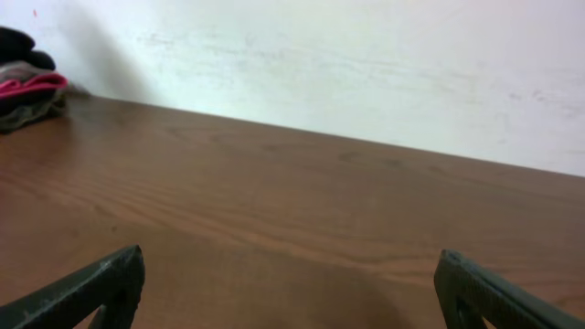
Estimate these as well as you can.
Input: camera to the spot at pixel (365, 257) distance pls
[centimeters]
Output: The depth is 33.2cm.
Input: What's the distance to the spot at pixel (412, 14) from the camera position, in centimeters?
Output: I'd estimate 49.1cm.
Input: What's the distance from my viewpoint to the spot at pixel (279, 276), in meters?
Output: Depth: 0.300m.
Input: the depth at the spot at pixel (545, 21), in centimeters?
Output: Looks like 45.8cm.
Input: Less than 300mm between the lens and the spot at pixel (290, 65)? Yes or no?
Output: No.
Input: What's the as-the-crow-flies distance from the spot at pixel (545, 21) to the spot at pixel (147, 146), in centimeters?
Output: approx 67.2cm
